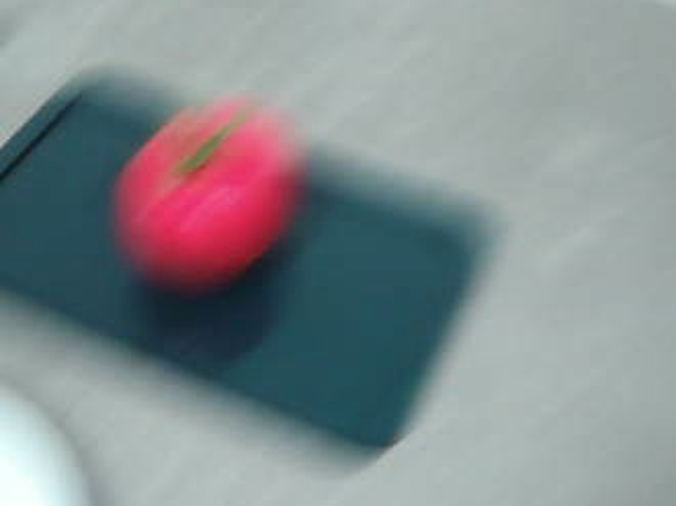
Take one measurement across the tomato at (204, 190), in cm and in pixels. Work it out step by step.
Actual span ≈ 7.6 cm
Opposite edges: (151, 137), (266, 251)
Span in pixels = √((266 − 151)² + (251 − 137)²) = 162 px
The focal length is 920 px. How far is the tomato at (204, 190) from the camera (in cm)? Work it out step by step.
Depth = focal length × actual span ÷ span in pixels = 920 × 7.6 ÷ 162 = 43.2 cm
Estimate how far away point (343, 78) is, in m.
0.576
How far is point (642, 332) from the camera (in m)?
0.466
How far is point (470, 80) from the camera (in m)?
0.579
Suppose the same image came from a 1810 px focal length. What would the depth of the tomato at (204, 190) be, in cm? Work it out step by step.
Depth = focal length × actual span ÷ span in pixels = 1810 × 7.6 ÷ 162 = 84.9 cm
